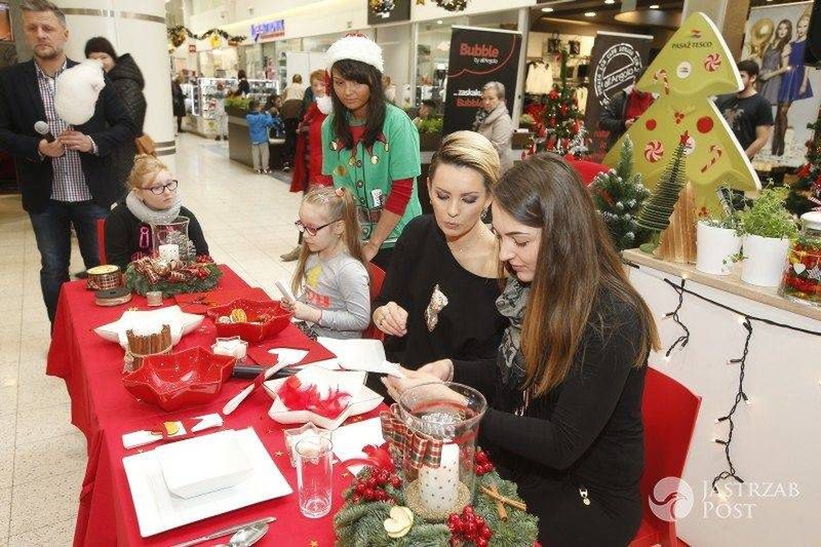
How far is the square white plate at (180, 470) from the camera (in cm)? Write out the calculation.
Opposite edges: (131, 498), (270, 457)
Physical span ~ 28.5 cm
Span in pixels = sqrt((270 - 131)**2 + (498 - 457)**2) = 145 px
Focal length ~ 570 px
Depth = focal length * physical span / span in pixels = 570 * 28.5 / 145 = 112.0 cm
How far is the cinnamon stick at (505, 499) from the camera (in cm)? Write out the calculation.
Opposite edges: (479, 488), (526, 509)
Physical span ~ 9.4 cm
Span in pixels = sqrt((526 - 479)**2 + (509 - 488)**2) = 51 px
Depth = focal length * physical span / span in pixels = 570 * 9.4 / 51 = 105.1 cm
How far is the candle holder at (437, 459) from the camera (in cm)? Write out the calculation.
Opposite edges: (445, 382), (426, 519)
Physical span ~ 23.8 cm
Span in pixels = sqrt((445 - 426)**2 + (519 - 382)**2) = 138 px
Depth = focal length * physical span / span in pixels = 570 * 23.8 / 138 = 98.3 cm
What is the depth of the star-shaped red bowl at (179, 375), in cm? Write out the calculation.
Opposite edges: (123, 383), (235, 361)
Physical span ~ 30.6 cm
Span in pixels = sqrt((235 - 123)**2 + (383 - 361)**2) = 114 px
Depth = focal length * physical span / span in pixels = 570 * 30.6 / 114 = 153.0 cm
